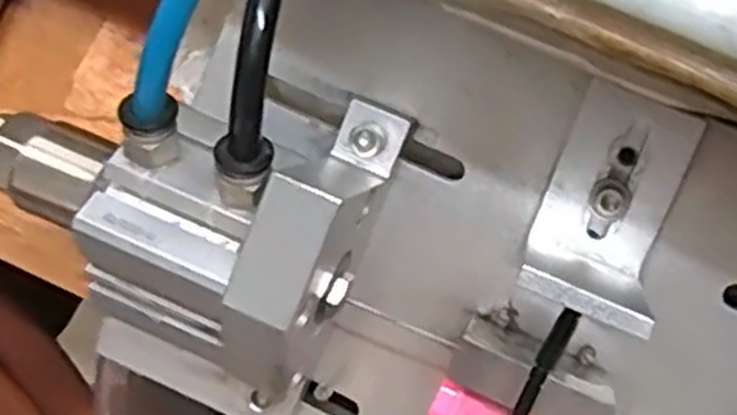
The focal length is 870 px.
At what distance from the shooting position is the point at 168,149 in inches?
9.44

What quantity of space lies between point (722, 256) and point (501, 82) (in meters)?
0.091

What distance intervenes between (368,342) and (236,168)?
3.76 inches

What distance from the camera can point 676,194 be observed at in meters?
0.263

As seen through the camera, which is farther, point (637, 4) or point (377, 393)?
point (377, 393)

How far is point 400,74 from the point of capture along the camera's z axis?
0.292m

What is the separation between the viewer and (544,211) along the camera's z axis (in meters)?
0.271

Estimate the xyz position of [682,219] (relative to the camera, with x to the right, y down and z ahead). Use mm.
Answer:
(100, 4, 268)

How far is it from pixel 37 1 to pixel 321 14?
0.139 m

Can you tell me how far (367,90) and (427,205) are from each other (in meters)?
0.044

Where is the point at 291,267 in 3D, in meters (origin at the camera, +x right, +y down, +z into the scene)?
(-0.019, 0.015, 0.226)

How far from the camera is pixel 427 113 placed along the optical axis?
0.949ft

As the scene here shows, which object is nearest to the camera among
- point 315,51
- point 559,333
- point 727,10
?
point 727,10

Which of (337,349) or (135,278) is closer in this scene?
(135,278)

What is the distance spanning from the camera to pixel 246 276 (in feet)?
0.750

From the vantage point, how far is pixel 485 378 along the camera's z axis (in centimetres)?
25.8

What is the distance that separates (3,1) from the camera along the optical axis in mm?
362

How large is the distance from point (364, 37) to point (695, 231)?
12.6 centimetres

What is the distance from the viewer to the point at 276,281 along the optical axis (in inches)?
8.94

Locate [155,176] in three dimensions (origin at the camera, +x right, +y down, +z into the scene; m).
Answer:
(-0.056, -0.009, 0.243)

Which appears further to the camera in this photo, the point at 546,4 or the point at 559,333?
the point at 559,333

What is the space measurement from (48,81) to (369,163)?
16.5 centimetres

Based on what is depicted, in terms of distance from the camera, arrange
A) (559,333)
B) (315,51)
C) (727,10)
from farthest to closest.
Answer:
(315,51), (559,333), (727,10)
